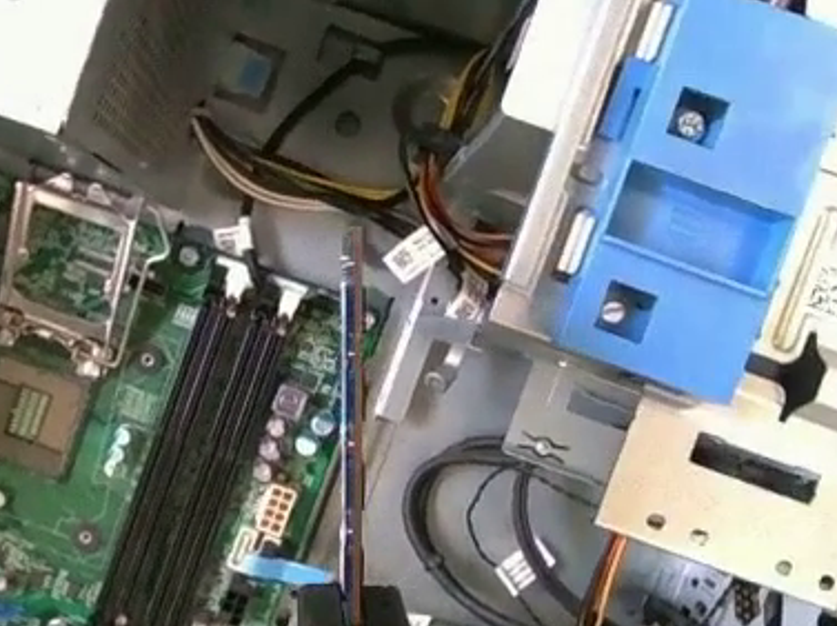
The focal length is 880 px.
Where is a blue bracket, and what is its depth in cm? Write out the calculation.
Position in the image: (720, 123)
Opposite edges: (627, 369), (763, 3)
Span in pixels = sqrt((763 - 627)**2 + (369 - 3)**2) = 390 px
Real span ~ 8.1 cm
Depth = focal length * real span / span in pixels = 880 * 8.1 / 390 = 18.3 cm
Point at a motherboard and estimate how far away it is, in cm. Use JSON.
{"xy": [14, 420], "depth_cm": 34.7}
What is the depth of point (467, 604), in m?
0.34
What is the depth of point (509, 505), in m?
0.35
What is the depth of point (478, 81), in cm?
30.1
